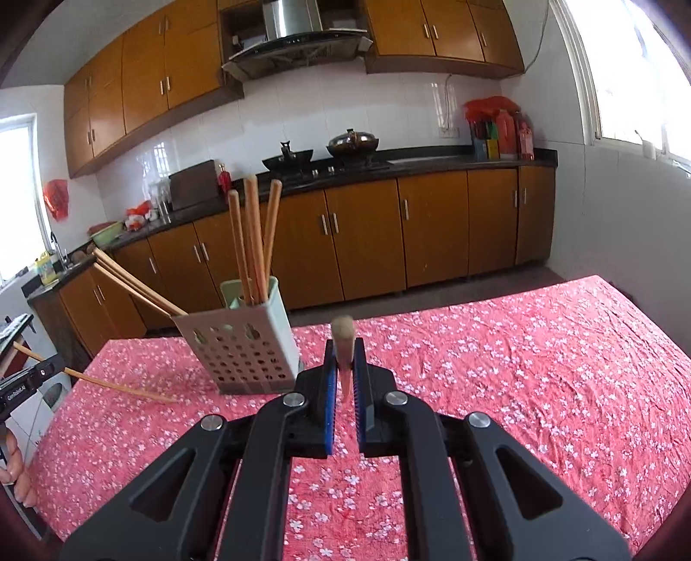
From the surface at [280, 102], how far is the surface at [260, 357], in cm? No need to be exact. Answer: Around 177 cm
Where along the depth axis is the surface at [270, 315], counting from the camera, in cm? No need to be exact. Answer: Around 26 cm
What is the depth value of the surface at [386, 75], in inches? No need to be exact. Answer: Around 56 in
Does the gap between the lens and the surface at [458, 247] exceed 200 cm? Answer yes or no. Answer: No
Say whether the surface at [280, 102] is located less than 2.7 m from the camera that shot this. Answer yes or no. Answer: Yes
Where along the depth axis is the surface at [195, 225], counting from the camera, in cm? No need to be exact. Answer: Around 126 cm
